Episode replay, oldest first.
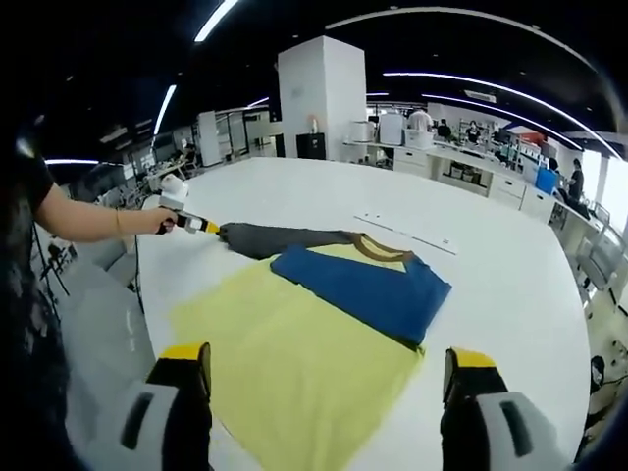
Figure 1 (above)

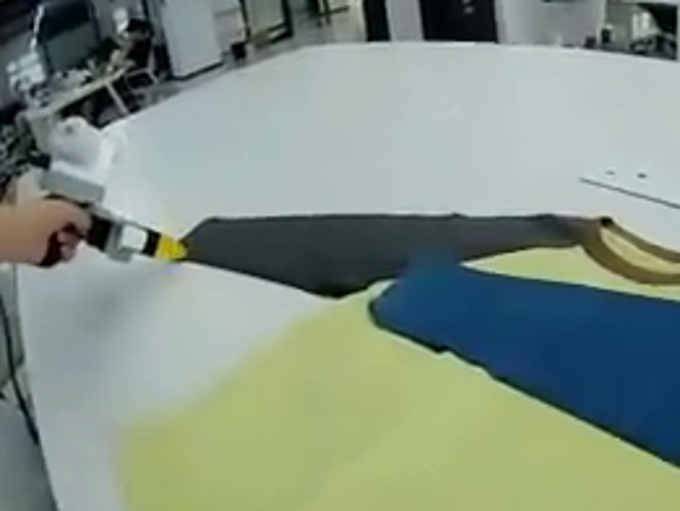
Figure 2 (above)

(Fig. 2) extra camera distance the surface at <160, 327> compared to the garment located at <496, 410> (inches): 7.6
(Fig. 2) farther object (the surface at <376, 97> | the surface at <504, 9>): surface at <504, 9>
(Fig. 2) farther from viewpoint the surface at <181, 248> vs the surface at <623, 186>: surface at <181, 248>
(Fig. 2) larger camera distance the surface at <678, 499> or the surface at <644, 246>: surface at <644, 246>
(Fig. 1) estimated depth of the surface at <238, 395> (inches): 7.6
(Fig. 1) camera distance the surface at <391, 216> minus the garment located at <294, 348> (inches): 12.3
